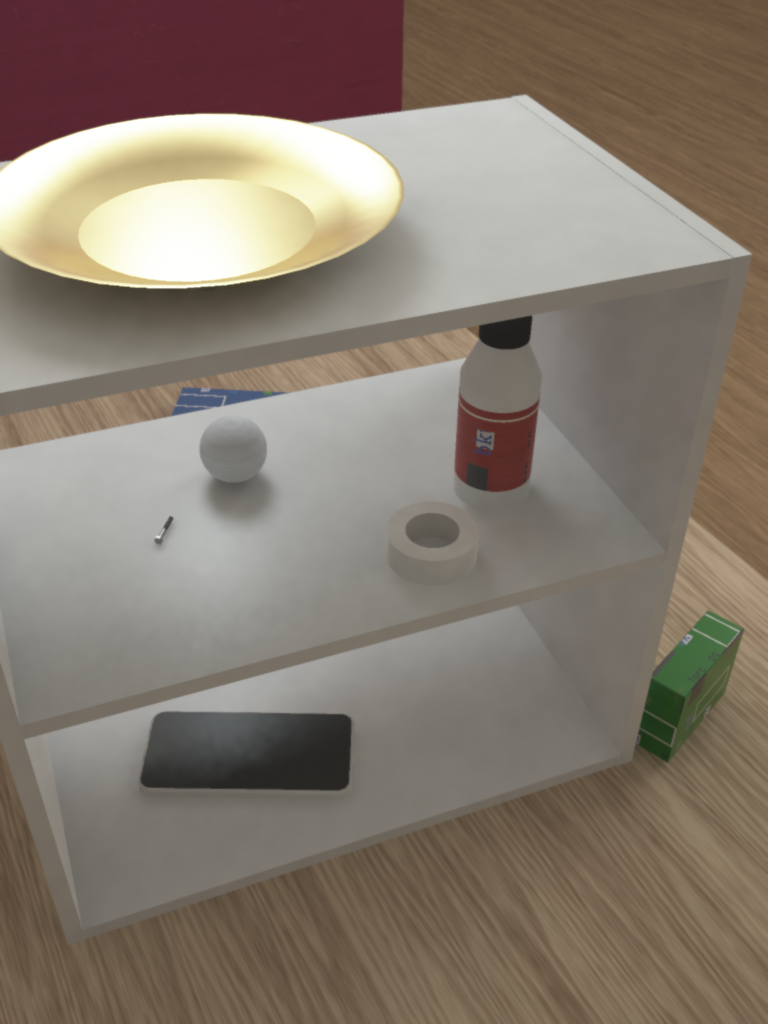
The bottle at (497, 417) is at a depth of 64 cm.
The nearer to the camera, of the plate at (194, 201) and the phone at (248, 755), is the plate.
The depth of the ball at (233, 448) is 68 cm.
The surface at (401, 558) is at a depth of 63 cm.
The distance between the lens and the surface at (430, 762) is 77 cm.
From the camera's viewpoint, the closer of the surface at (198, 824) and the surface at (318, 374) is the surface at (198, 824).
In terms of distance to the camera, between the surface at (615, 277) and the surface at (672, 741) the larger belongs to the surface at (672, 741).
